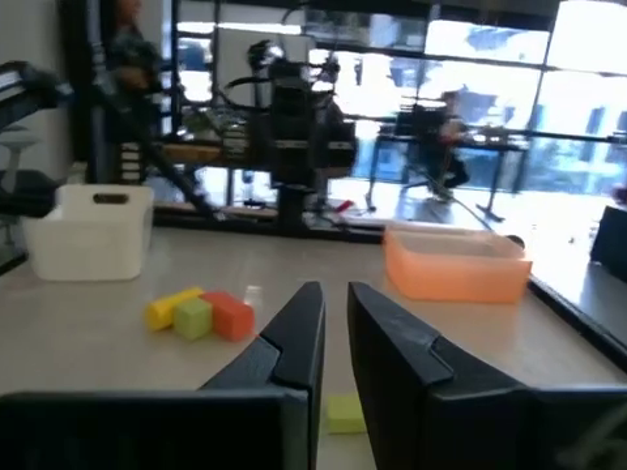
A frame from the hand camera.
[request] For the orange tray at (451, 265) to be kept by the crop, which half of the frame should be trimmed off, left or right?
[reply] Left.
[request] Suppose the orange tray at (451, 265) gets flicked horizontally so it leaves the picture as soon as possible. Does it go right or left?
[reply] Right.
